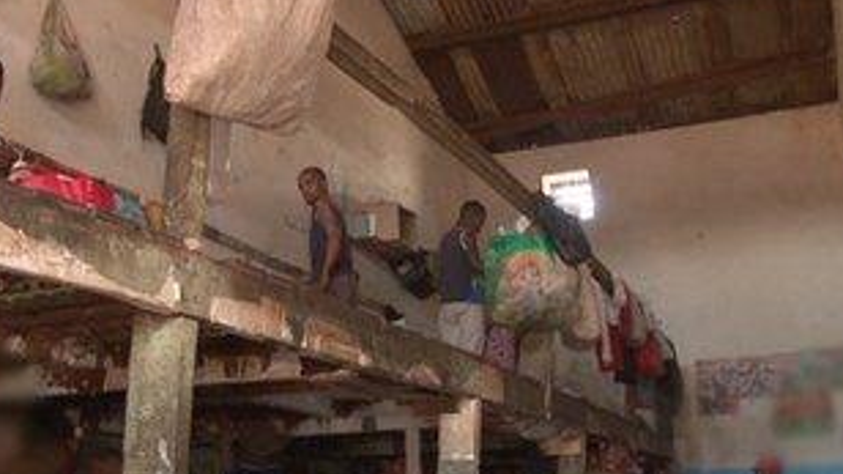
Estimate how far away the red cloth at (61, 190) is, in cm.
295.9
